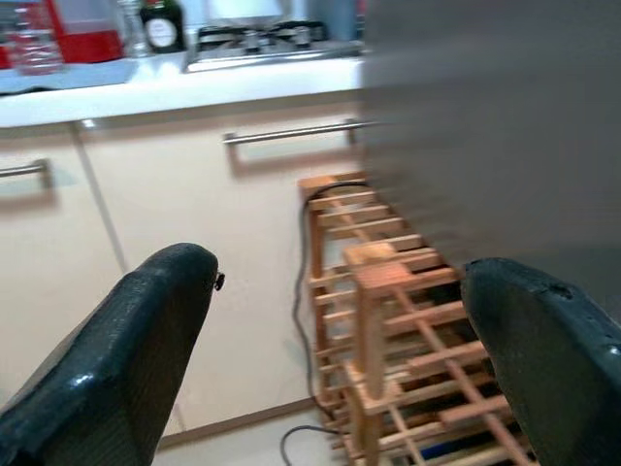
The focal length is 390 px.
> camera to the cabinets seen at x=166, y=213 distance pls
Approx. 57.4 cm.
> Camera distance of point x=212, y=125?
Approx. 53.0 cm.
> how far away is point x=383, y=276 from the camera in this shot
Approx. 38.7 cm.
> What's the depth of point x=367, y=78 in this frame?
Approx. 48.3 cm.
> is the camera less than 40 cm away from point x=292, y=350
No.
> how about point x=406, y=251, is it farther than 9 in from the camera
Yes.
